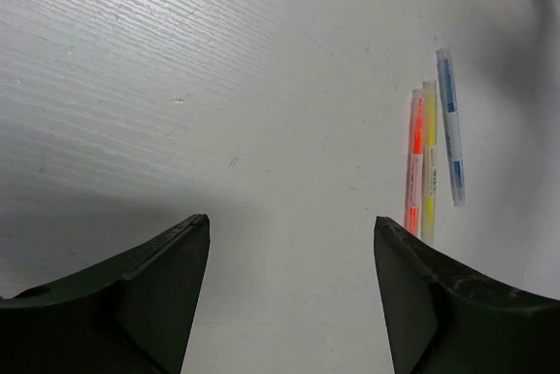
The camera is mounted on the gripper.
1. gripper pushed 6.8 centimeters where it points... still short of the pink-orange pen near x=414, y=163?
Yes.
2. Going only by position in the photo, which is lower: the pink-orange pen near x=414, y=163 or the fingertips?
The fingertips.
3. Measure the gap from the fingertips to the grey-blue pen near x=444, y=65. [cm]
23.0 centimeters.
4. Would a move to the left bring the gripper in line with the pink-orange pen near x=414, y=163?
No.
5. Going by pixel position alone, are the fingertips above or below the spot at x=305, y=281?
Above.
